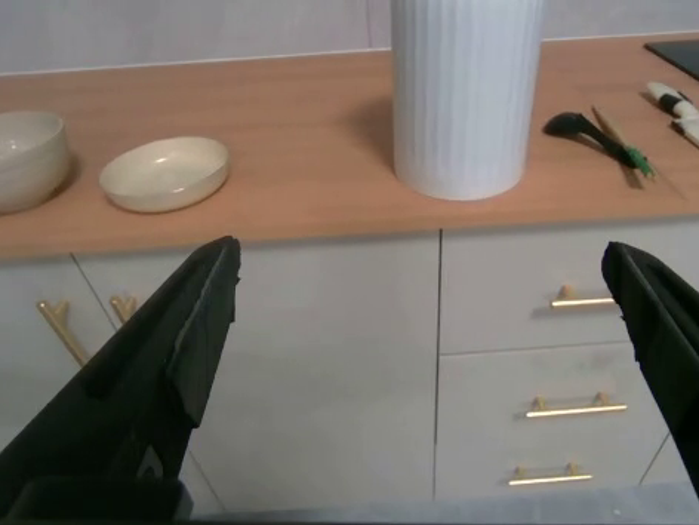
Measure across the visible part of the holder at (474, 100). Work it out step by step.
Physical span ≈ 12.8 cm
Edge pixels: (393, 100), (532, 100)
Span in pixels = 532 - 393 = 139 px
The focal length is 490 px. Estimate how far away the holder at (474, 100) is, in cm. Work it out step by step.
Depth = focal length * physical span / span in pixels = 490 * 12.8 / 139 = 45.1 cm
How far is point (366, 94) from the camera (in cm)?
72.8
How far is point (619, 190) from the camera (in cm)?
49.8
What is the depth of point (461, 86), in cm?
41.0
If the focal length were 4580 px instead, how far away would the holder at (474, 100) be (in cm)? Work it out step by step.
Depth = focal length * physical span / span in pixels = 4580 * 12.8 / 139 = 421.8 cm
